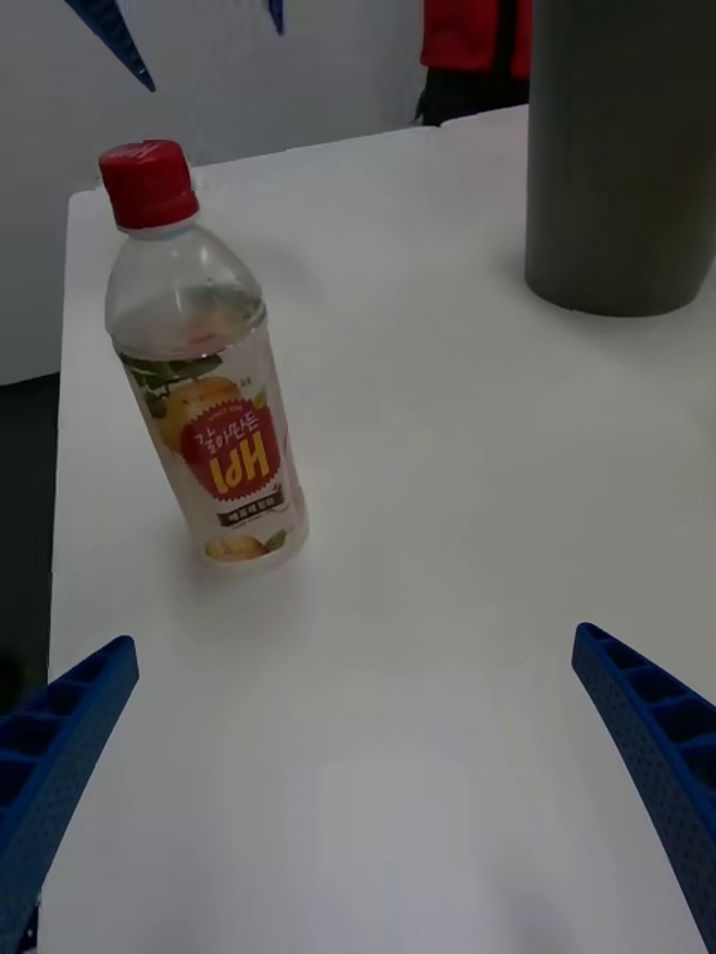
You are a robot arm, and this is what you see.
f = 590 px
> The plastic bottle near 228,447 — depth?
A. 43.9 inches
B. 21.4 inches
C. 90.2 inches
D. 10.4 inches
D
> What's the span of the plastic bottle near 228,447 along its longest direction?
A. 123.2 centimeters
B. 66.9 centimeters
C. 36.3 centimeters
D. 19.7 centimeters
D
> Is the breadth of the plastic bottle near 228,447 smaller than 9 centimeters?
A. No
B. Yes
B
